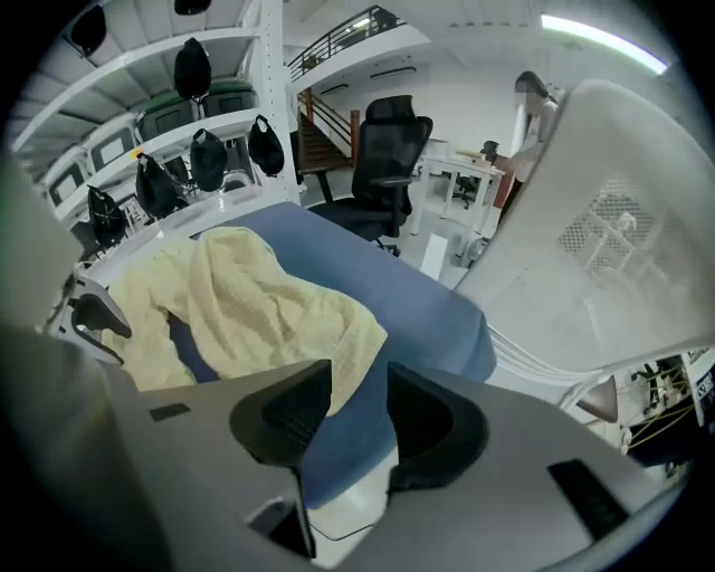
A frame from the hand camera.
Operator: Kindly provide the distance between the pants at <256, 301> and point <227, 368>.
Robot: 6.9 cm
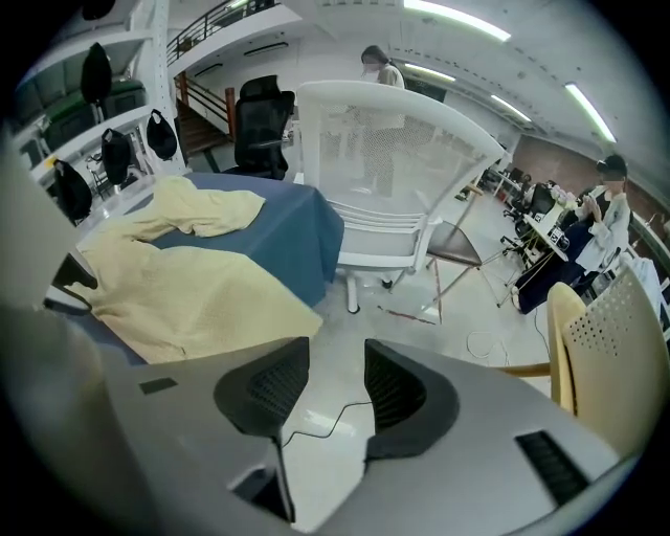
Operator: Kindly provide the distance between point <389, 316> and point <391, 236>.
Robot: 54.6 cm
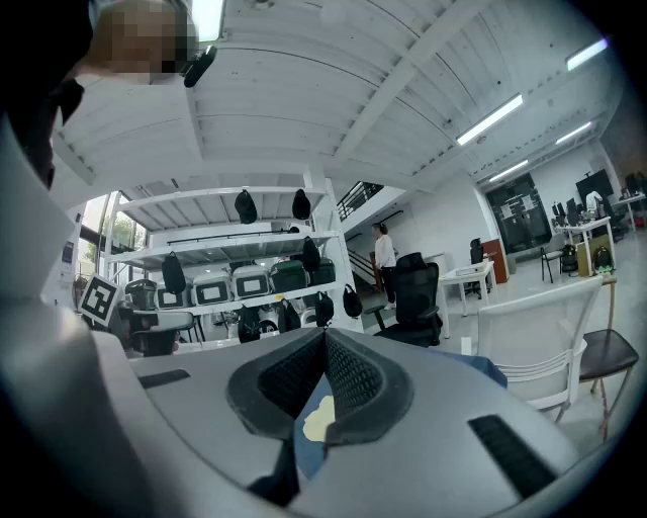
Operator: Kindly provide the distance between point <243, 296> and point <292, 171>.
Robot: 182.3 cm
